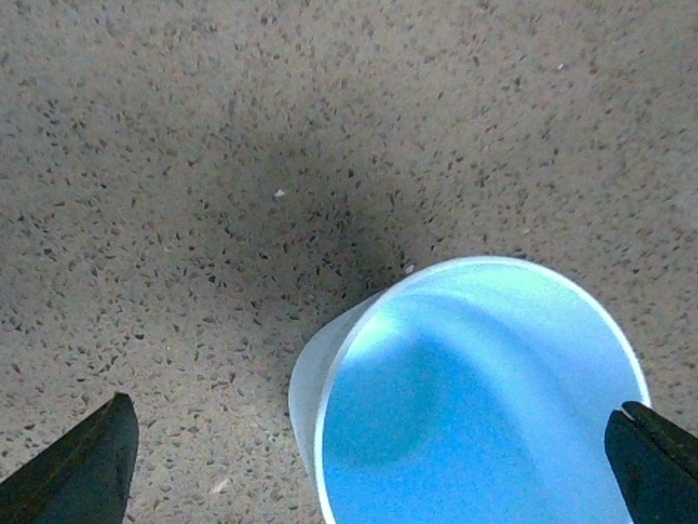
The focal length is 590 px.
how far is the point at <397, 464> from the point at <179, 249> in real life

Approximately 99 millimeters.

Check: the point at <175, 17> nearer than 99 millimeters to camera?

No.

please estimate depth for the point at <447, 221>

Approximately 215 millimeters.

Let me know the depth of the point at <247, 379>.

Approximately 188 millimeters.

does the point at <266, 255> exceed 300 millimeters in distance from the camera

No.

Does the point at <651, 98> or the point at <397, 464> sit farther from the camera?

The point at <651, 98>.

Depth reading at the point at <179, 249>?

Approximately 189 millimeters.

